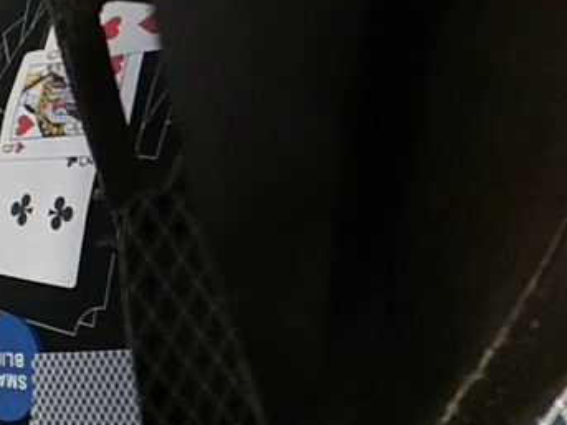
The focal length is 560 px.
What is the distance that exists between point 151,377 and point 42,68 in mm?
254

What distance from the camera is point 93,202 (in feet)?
0.773

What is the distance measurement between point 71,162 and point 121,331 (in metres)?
0.082

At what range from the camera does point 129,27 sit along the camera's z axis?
255 mm

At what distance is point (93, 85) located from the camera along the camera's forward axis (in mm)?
115

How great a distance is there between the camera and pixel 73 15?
0.356 ft

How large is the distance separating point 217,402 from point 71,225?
0.193m

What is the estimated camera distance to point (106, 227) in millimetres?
230

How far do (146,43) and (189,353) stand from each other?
214 millimetres

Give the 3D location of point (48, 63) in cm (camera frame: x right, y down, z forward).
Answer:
(-12.5, -7.4, 26.9)

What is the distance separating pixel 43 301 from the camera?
23.4 centimetres

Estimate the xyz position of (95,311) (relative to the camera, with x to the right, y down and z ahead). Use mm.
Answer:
(-79, 42, 223)

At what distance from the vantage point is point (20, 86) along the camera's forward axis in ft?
0.895

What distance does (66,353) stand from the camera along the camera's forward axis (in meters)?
0.220

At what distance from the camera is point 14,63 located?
28.1cm

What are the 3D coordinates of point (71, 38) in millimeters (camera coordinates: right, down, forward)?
(-46, -35, 109)
